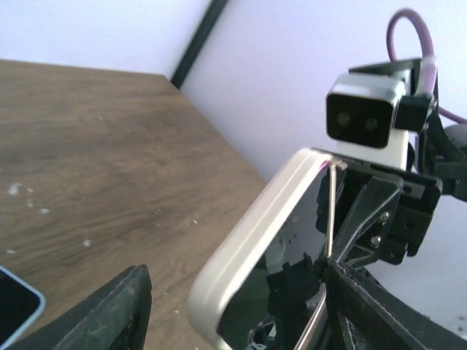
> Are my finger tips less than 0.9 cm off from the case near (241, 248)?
no
